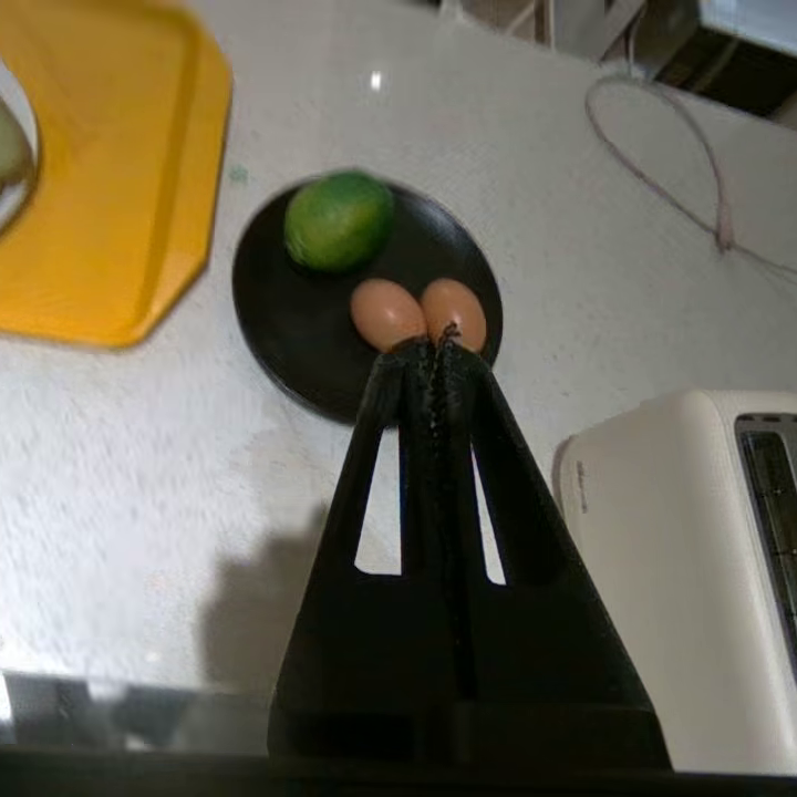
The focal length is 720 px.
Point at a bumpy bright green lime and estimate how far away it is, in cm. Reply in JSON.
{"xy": [338, 221], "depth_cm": 46.6}
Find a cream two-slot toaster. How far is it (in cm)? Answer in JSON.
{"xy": [766, 575], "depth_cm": 35.4}
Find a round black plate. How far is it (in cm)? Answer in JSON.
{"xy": [300, 332], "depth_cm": 49.4}
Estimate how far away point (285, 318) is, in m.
0.493
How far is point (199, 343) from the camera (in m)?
0.480
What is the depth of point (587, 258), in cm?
60.8
